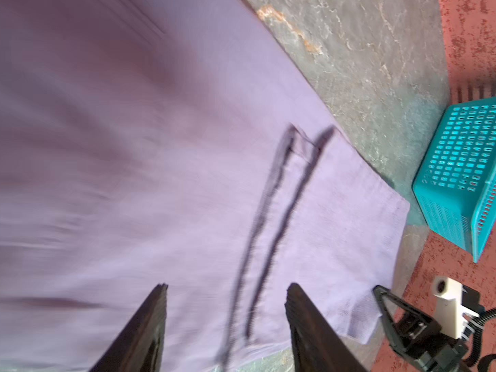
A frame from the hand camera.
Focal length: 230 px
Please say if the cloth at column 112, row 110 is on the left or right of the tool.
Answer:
Left, judging by the image.
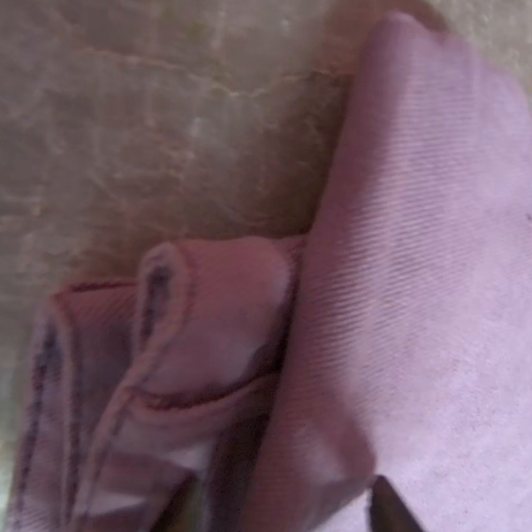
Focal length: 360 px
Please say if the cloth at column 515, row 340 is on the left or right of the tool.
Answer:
Right, judging by the image.
